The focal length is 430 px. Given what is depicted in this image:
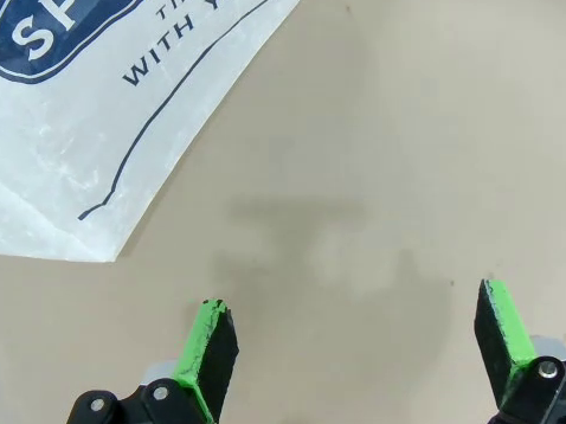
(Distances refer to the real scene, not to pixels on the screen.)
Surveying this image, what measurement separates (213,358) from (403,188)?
0.156 meters

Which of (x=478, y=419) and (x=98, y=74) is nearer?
(x=98, y=74)

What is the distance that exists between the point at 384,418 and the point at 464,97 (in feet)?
0.639

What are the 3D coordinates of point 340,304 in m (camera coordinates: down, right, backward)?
(0.050, 0.030, -0.224)

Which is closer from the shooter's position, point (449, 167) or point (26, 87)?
point (26, 87)

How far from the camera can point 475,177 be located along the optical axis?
9.19 inches

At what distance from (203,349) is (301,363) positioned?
123 mm

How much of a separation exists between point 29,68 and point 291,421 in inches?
8.13

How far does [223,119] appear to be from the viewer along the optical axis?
23.6 centimetres

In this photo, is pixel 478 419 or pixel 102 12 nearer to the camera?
pixel 102 12

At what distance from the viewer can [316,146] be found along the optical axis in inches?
9.23

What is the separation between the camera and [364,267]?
0.744 ft

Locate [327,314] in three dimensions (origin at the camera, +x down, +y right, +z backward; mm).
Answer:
(55, 23, -223)

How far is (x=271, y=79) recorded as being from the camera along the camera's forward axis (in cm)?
23.8

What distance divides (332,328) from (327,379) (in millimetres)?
28

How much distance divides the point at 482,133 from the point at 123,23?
204 millimetres

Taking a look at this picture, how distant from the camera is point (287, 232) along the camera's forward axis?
0.228 m

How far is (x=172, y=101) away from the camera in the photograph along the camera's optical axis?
0.649 ft

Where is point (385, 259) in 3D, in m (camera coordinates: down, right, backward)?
(0.026, 0.055, -0.228)

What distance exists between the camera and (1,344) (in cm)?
21.7

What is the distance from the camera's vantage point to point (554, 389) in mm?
76
